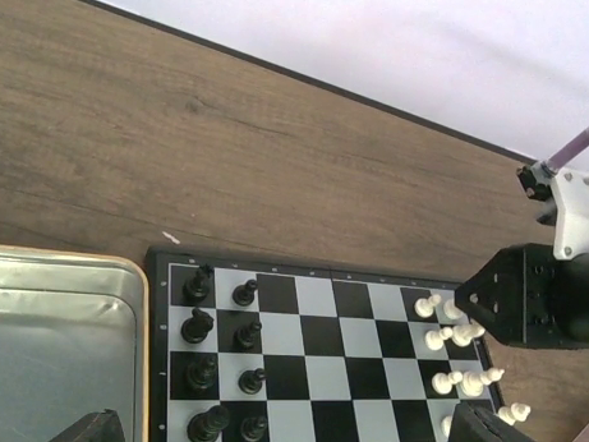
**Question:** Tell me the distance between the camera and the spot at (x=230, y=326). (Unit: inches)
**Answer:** 13.3

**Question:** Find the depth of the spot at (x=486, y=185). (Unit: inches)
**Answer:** 22.9

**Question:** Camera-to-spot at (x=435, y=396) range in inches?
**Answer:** 14.7

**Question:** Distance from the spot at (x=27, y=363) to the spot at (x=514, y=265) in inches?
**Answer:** 12.0

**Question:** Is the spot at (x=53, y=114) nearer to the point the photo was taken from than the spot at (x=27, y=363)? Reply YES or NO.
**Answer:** NO.

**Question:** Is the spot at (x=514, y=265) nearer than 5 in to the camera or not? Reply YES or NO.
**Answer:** NO.

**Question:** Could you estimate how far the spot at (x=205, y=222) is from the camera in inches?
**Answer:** 15.7

